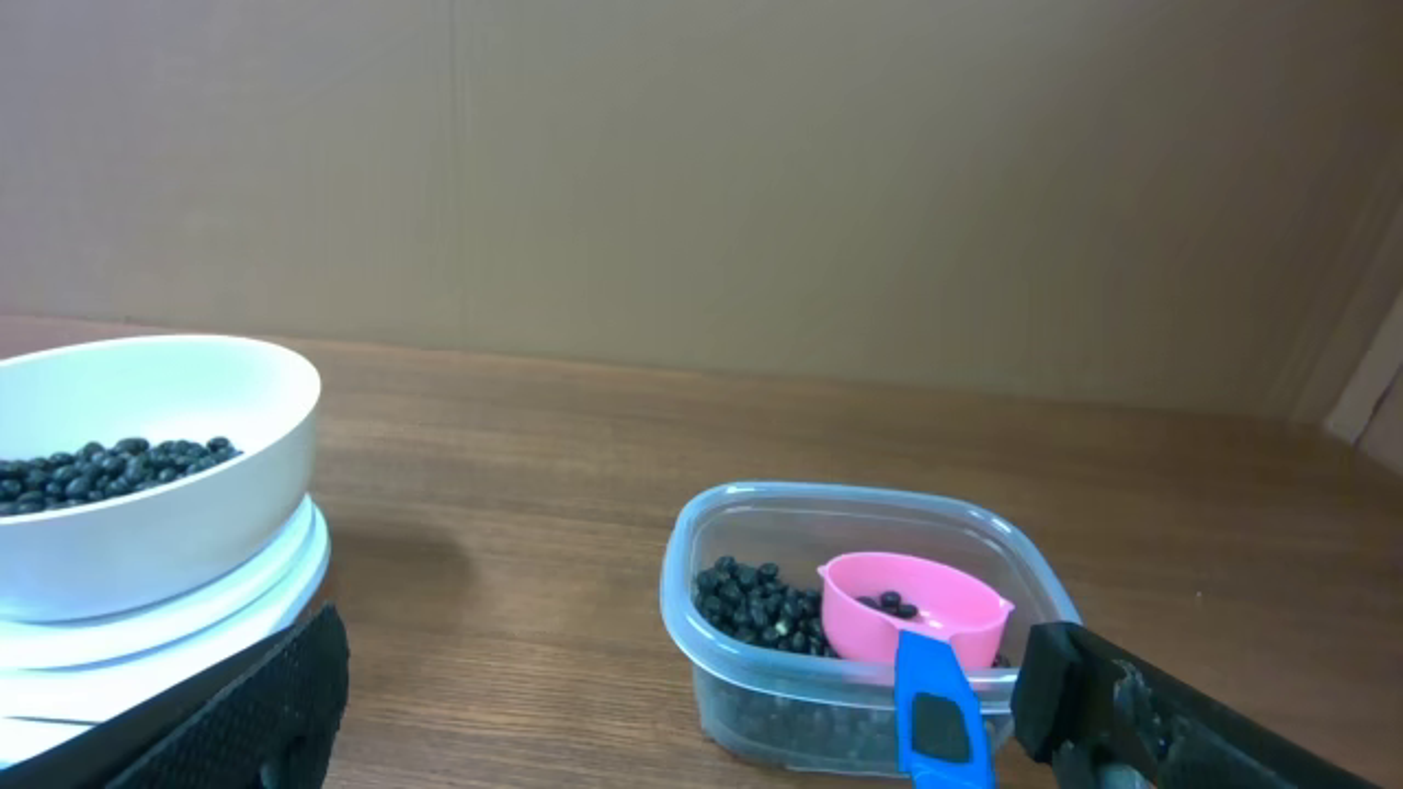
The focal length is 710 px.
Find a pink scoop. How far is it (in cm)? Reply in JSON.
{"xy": [972, 636], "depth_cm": 26.1}
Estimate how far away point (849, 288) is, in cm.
60.2
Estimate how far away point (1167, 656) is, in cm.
35.8
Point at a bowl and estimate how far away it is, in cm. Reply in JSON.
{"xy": [104, 557], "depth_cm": 25.2}
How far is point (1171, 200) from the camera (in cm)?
56.1
